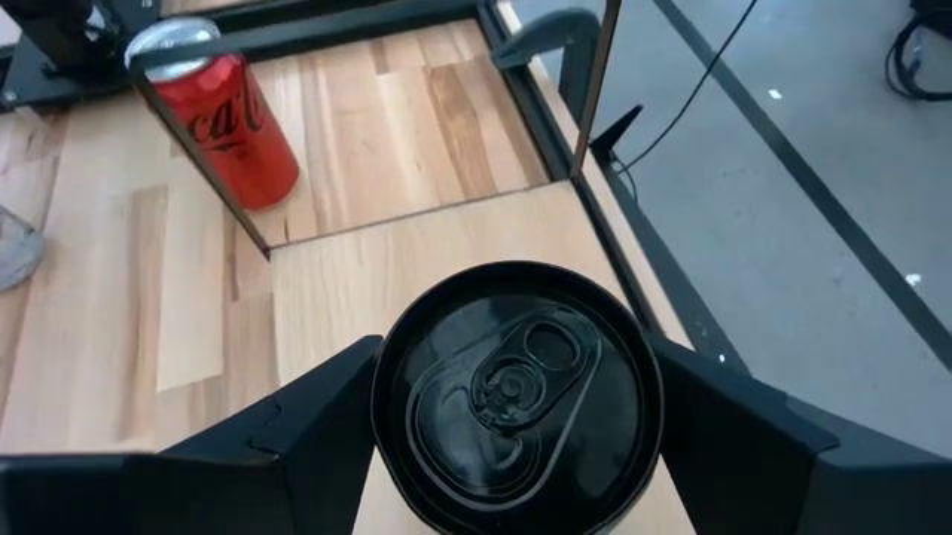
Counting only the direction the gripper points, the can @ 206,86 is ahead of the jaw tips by 8 inches.
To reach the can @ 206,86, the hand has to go left.
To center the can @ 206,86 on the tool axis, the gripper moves 7 inches left and 2 inches up.
